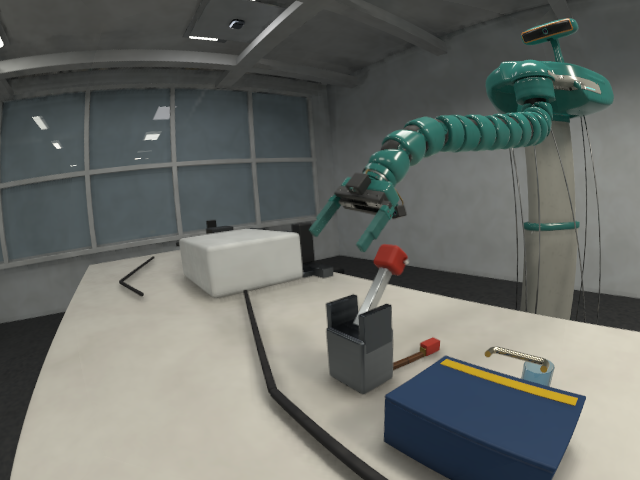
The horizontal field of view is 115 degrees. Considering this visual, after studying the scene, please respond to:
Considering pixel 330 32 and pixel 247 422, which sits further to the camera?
pixel 330 32

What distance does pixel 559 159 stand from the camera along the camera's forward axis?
1.05m

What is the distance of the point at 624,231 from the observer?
2.28m

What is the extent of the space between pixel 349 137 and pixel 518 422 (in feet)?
18.54

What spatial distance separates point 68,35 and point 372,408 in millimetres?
4361

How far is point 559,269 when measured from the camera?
3.636ft

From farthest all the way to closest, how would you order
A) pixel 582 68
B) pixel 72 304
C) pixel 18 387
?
pixel 18 387
pixel 72 304
pixel 582 68

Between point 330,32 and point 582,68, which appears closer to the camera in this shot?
point 582,68

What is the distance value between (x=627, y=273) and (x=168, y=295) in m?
4.10

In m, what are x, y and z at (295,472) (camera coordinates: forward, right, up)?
(0.375, -0.035, -0.335)

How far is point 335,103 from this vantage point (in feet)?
18.67

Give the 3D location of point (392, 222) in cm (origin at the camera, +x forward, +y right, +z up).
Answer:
(505.4, 116.9, 28.2)

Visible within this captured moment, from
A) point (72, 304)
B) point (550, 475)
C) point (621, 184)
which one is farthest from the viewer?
point (621, 184)

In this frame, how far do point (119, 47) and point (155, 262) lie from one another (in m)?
3.03

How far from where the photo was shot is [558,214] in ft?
3.56

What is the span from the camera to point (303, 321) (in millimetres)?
972

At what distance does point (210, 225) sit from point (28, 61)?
3.06m

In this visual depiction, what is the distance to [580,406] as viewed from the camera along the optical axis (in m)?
0.28

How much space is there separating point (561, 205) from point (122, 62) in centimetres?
428.9

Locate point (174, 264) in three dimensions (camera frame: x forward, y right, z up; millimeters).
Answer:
(2106, -1035, -174)

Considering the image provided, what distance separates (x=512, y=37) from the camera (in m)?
2.86

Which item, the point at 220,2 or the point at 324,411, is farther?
the point at 220,2

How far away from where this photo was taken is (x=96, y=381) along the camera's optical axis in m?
0.59
